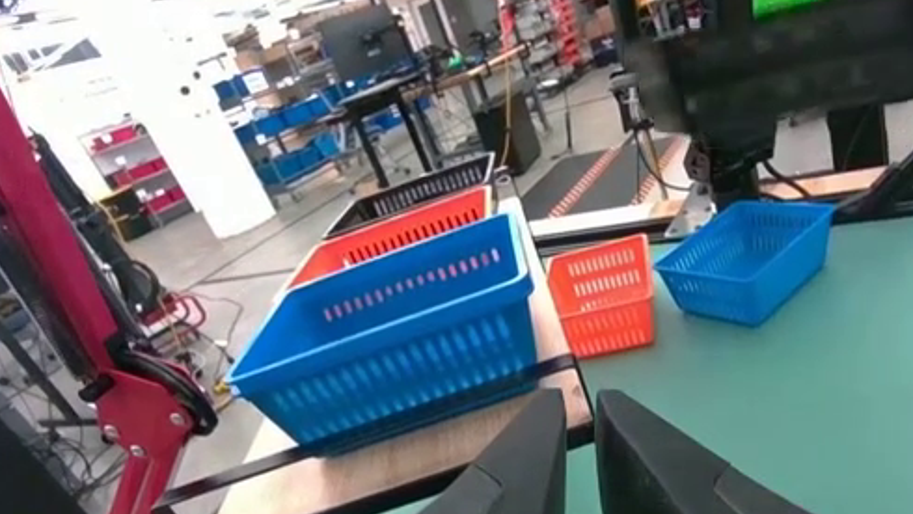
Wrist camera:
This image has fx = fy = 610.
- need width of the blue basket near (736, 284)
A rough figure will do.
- Looks like 16 cm.
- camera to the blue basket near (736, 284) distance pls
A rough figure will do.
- I'd say 52 cm.
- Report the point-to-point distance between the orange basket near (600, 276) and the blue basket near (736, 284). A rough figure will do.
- I'd say 18 cm.
